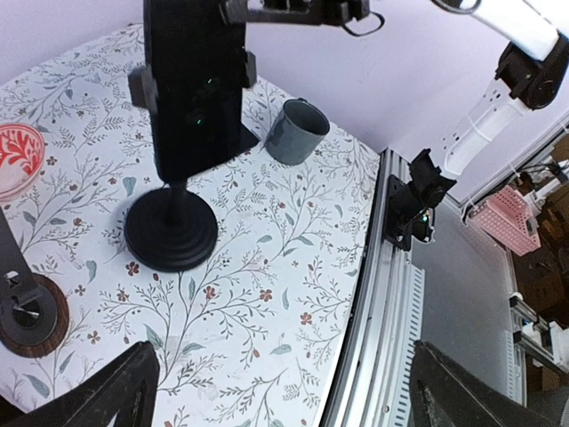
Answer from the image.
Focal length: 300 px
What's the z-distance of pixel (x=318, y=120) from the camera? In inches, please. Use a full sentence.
In camera coordinates, pixel (x=318, y=120) has a depth of 20.7 inches.
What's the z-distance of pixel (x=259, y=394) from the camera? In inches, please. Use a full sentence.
In camera coordinates, pixel (x=259, y=394) has a depth of 11.8 inches.
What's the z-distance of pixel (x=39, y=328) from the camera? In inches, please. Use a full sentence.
In camera coordinates, pixel (x=39, y=328) has a depth of 8.8 inches.
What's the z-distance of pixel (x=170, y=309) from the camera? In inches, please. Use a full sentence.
In camera coordinates, pixel (x=170, y=309) has a depth of 12.4 inches.
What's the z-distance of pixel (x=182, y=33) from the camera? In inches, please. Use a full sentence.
In camera coordinates, pixel (x=182, y=33) has a depth of 6.0 inches.
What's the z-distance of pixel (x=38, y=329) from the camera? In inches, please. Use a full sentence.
In camera coordinates, pixel (x=38, y=329) has a depth of 8.8 inches.
